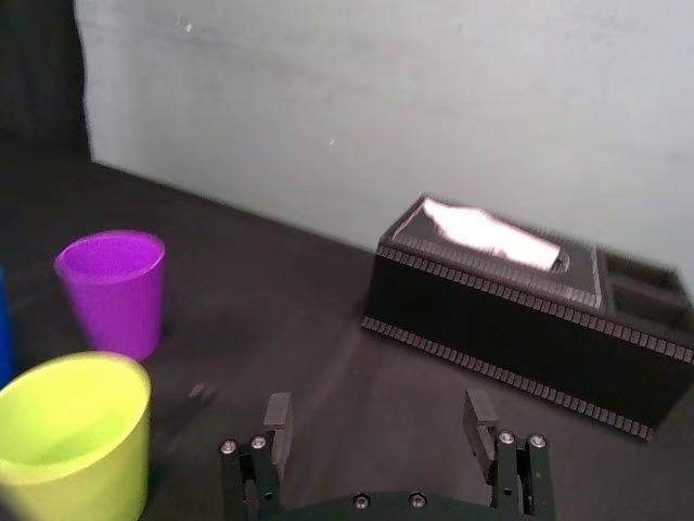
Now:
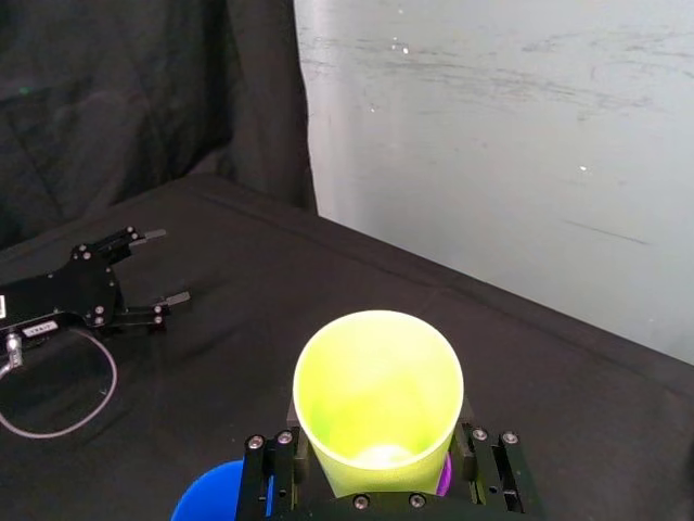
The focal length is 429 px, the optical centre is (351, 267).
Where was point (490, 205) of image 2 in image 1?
[266, 174]
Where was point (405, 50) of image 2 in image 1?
[188, 26]
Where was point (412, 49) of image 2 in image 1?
[195, 26]
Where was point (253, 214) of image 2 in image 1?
[8, 148]
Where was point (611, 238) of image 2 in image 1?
[355, 198]
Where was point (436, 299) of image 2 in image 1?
[197, 214]
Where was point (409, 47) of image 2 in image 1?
[192, 23]
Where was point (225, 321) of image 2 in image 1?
out of view
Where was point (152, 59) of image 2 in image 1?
out of view
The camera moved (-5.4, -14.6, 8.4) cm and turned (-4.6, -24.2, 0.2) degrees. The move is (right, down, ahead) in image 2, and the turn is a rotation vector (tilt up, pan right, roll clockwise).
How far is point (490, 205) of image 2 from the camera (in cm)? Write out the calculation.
Match in image 1: (266, 174)
Lens distortion: small
Corrected for the turn = (266, 174) rotated by (4.6, 24.2, -0.2) degrees = (450, 136)
Parallax in y = 136 - 205 = -69 px
Pixels from centre = 136 - 267 = -131 px
Depth = (focal length · move down - pixels from centre · move ahead) / parallax = (429 · (-14.6) - (-131) · 8.4) / (-69) = (-6263.4 - (-1100.4)) / (-69) = -5163 / (-69) = 74.8 cm
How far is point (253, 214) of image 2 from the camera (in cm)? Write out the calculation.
Match in image 1: (8, 148)
Lens distortion: small
Corrected for the turn = (8, 148) rotated by (4.6, 24.2, -0.2) degrees = (236, 138)
Parallax in y = 138 - 214 = -76 px
Pixels from centre = 138 - 267 = -129 px
Depth = (focal length · move down - pixels from centre · move ahead) / parallax = (429 · (-14.6) - (-129) · 8.4) / (-76) = (-6263.4 - (-1083.6)) / (-76) = -5179.8 / (-76) = 68.2 cm
